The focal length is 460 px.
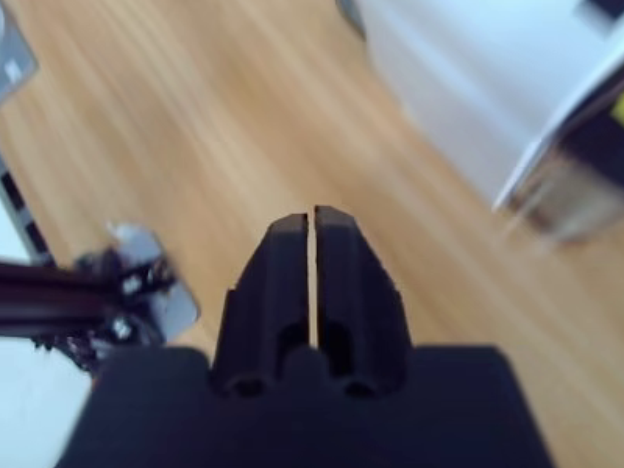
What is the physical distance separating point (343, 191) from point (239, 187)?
10.4 cm

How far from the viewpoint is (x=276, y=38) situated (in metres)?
0.473

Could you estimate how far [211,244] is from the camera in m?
0.450

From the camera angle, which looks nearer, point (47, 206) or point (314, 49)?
point (314, 49)

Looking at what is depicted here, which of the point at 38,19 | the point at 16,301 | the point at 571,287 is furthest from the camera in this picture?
the point at 38,19

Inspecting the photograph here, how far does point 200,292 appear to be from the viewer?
443mm

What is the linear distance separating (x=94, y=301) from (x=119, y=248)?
94 mm

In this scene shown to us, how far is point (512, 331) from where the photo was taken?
0.375 metres

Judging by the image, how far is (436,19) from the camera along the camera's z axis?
0.832 feet

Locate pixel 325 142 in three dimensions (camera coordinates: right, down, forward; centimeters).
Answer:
(1.3, -8.7, 44.1)

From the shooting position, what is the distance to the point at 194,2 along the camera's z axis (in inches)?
19.90

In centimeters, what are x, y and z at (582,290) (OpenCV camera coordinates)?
(21.3, 4.5, 36.8)

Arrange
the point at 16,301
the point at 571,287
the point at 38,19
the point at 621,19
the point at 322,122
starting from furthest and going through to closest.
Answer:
the point at 38,19, the point at 322,122, the point at 571,287, the point at 16,301, the point at 621,19

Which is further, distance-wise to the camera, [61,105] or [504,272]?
[61,105]

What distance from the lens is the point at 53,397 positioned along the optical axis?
0.463 meters

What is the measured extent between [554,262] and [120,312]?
369 mm

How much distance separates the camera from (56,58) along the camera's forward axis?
53.7 centimetres

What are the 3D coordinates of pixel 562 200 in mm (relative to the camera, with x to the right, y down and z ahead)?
(157, -21, 293)

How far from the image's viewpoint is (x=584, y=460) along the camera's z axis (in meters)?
0.347

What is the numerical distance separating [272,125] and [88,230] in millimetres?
224

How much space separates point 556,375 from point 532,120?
0.730 ft

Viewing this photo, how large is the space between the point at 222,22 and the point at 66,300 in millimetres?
323

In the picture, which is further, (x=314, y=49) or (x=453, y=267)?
(x=314, y=49)
